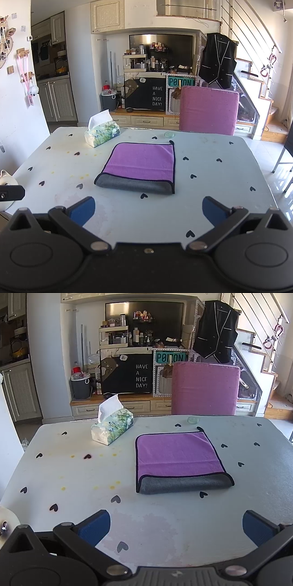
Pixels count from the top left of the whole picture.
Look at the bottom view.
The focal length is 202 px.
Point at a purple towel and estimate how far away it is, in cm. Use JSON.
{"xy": [178, 454], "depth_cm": 71.4}
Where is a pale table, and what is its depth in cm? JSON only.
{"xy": [69, 473], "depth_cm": 60.2}
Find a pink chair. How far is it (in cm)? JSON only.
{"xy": [205, 388], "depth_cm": 200.6}
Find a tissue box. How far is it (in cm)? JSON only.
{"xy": [111, 427], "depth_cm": 71.2}
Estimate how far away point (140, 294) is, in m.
1.501
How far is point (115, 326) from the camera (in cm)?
169.8
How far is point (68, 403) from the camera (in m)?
2.077
